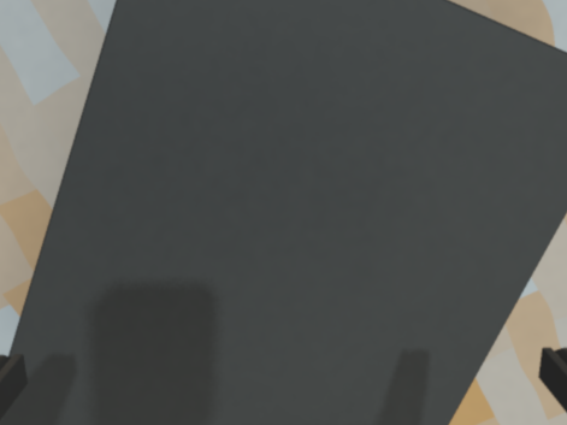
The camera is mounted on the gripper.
Tell me if the box seen at (289,231) is nearer to the camera than 400 millimeters. (Y/N) Y
What is the distance between the camera and the spot at (415,220)? Answer in a sentence. From where the picture was taken, the spot at (415,220) is about 188 millimeters away.
what is distance of the spot at (11,275) to the camera
Answer in a sentence. Measured from the camera, the spot at (11,275) is 276 millimeters away.
For this image, determine the depth of the spot at (384,160). Answer in a sentence. The spot at (384,160) lies at roughly 183 millimeters from the camera.
Less than 100 millimeters from the camera: is that where the spot at (340,275) is? (Y/N) N
Please compute the straight-line distance between the spot at (415,220) and the box seen at (289,231). Answer in a sentence. The vector from the spot at (415,220) to the box seen at (289,231) has a length of 40 millimeters.
what depth is the spot at (470,258) at
Tell me briefly. The scene depth at the spot at (470,258) is 191 millimeters.
